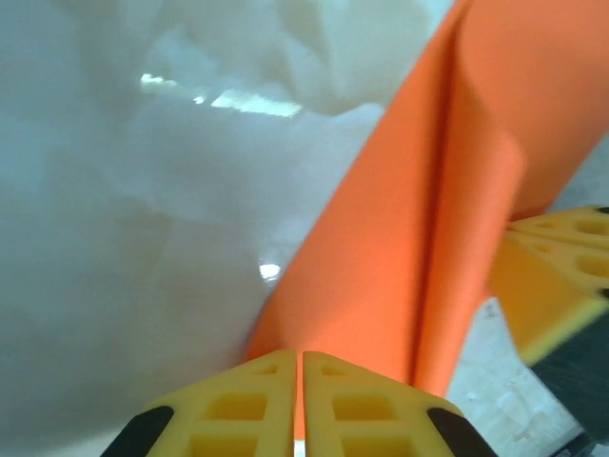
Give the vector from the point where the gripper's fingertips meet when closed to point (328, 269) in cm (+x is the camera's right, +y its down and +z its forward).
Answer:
(0.7, -2.4, 0.5)

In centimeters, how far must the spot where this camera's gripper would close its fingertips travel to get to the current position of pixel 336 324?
1.9

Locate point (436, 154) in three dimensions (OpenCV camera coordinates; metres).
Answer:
(0.038, -0.021, 0.102)

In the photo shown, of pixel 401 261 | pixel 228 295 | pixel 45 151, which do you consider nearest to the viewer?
pixel 45 151

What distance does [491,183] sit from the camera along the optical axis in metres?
0.094

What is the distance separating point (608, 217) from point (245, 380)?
11.3 cm

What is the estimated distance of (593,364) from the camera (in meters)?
0.100

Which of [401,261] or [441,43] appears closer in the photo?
[441,43]

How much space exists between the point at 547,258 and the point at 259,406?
8.3 centimetres

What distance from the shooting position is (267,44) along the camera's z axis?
0.223 ft

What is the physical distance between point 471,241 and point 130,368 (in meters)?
0.091

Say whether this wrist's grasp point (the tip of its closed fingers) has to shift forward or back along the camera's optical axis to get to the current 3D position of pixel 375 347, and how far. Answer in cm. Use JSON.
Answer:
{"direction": "forward", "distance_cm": 2.9}

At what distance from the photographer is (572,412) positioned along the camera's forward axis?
0.112 meters

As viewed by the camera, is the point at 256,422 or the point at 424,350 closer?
the point at 256,422

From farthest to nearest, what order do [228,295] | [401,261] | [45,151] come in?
[401,261], [228,295], [45,151]

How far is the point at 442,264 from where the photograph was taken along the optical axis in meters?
0.111

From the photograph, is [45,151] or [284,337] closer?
[45,151]

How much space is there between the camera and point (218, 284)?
83 millimetres

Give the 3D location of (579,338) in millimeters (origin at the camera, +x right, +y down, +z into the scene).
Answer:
(75, 28, 98)

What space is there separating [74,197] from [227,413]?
0.049m

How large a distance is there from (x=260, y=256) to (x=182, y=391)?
0.105ft

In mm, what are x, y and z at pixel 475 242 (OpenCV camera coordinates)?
(49, 3, 103)

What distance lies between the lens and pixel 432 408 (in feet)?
0.210

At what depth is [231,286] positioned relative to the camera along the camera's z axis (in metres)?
0.085

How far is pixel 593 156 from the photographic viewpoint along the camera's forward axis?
0.154m

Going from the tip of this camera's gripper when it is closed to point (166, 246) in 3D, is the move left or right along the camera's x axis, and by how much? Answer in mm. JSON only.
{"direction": "left", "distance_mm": 27}

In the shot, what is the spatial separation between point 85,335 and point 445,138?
0.098 metres
